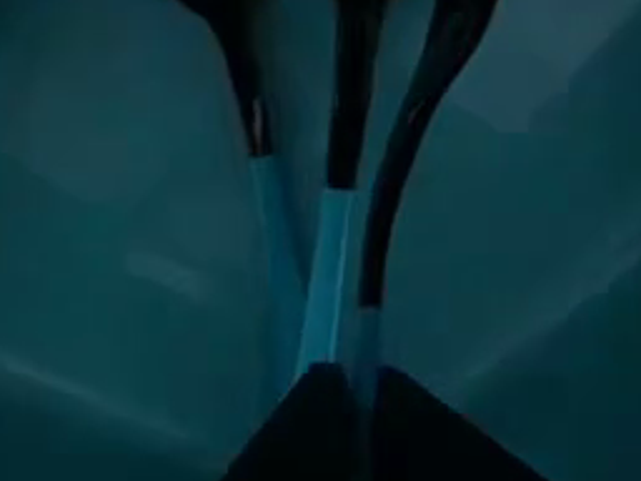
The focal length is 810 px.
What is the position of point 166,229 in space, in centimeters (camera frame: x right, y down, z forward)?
(-2.9, -0.2, 15.3)

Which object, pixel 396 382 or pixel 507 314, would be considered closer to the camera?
pixel 396 382

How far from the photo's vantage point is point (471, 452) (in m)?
0.078

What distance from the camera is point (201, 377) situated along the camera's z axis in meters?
0.178

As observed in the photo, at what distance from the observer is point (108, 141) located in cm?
14.1

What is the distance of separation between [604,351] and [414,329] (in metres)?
0.037

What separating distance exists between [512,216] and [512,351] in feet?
0.111

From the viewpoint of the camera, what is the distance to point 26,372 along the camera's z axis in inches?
6.87

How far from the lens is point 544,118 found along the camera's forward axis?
139 mm

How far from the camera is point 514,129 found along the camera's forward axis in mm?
140

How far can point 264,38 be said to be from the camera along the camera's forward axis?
12.7cm

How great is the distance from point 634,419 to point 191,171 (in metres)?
0.089

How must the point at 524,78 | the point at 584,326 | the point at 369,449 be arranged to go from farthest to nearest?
1. the point at 584,326
2. the point at 524,78
3. the point at 369,449

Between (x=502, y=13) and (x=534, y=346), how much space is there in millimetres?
71

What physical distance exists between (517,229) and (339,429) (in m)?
0.080

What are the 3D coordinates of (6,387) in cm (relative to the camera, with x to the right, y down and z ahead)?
(-6.8, 3.2, 17.2)

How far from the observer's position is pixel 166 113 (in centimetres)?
13.8

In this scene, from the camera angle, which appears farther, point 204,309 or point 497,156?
point 204,309

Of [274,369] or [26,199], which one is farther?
[274,369]

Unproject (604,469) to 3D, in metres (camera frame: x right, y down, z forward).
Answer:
(0.049, 0.040, 0.141)

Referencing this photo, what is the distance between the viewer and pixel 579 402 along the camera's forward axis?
0.499ft

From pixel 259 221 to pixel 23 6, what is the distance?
2.16 inches

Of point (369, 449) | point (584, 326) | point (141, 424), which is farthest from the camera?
point (141, 424)
